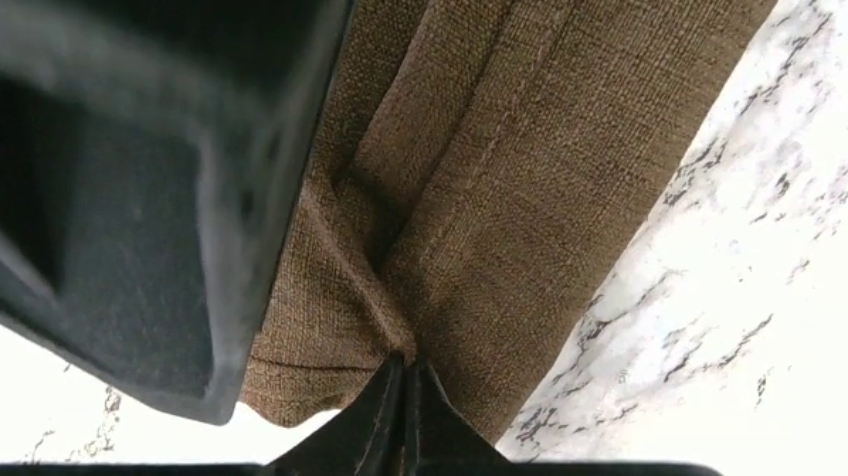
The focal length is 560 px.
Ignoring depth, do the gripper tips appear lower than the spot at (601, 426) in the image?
no
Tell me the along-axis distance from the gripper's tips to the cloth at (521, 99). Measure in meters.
0.030
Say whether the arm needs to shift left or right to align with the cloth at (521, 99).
right
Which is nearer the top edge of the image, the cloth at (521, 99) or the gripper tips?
the cloth at (521, 99)
